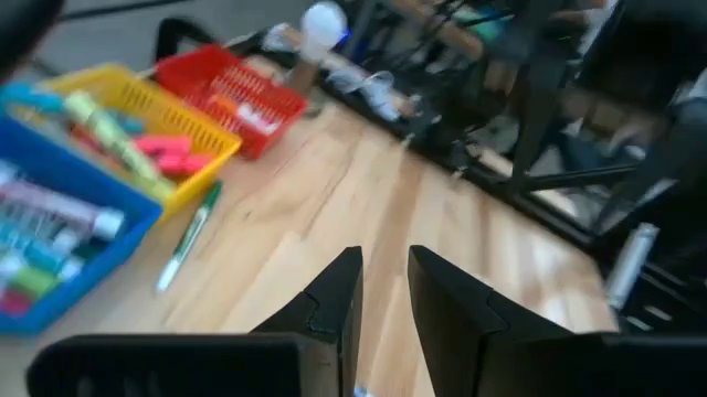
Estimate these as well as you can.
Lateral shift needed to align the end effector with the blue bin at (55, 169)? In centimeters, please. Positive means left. 24.7
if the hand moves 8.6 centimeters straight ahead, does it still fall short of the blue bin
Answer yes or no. yes
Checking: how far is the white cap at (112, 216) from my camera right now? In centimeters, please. 26.7
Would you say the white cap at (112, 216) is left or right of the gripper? left
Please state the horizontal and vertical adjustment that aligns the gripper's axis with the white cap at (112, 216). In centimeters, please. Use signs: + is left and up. (19.4, -4.6)
